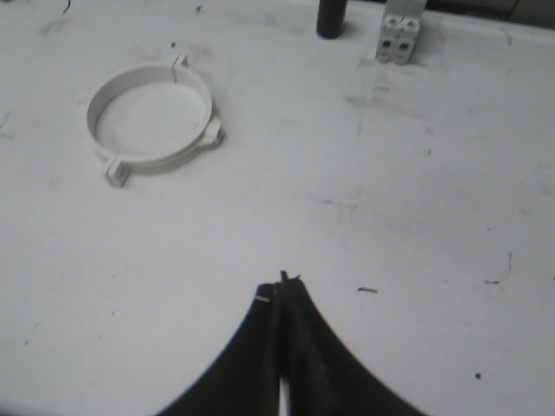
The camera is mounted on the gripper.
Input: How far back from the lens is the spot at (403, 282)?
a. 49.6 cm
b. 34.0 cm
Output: b. 34.0 cm
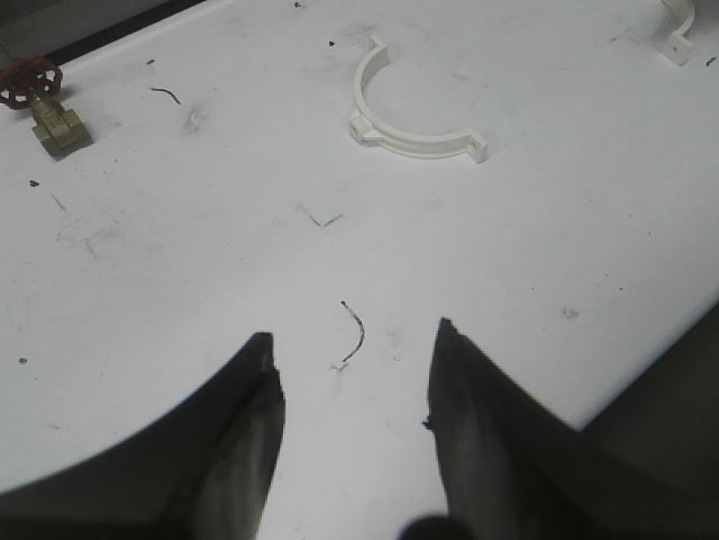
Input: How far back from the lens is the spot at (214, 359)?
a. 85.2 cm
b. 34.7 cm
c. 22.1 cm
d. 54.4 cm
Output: b. 34.7 cm
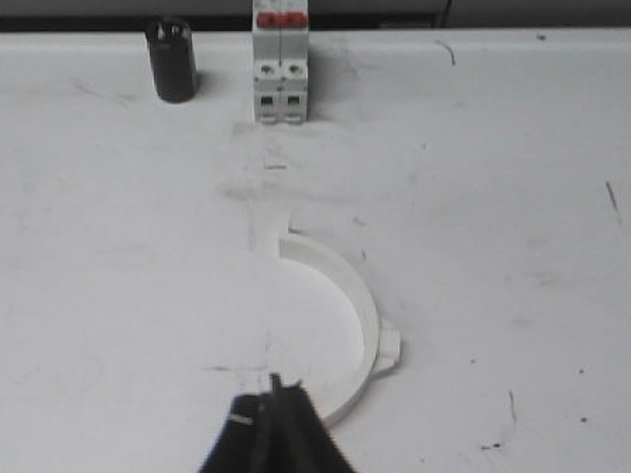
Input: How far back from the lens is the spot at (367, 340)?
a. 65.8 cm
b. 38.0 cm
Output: b. 38.0 cm
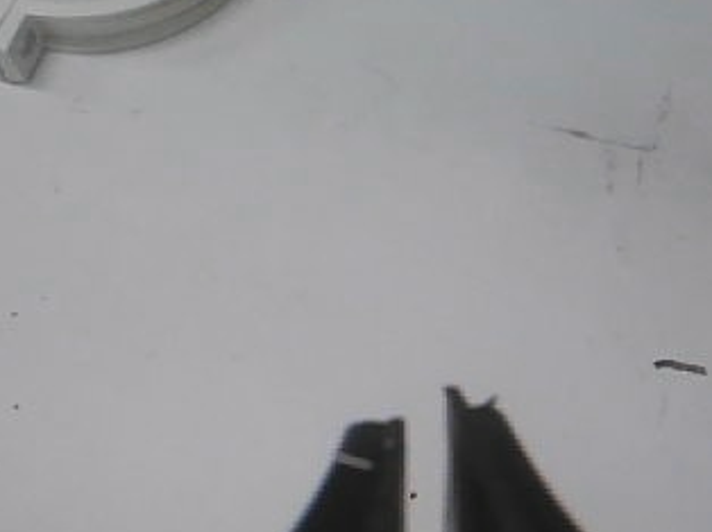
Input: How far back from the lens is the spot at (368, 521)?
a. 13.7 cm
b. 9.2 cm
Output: b. 9.2 cm
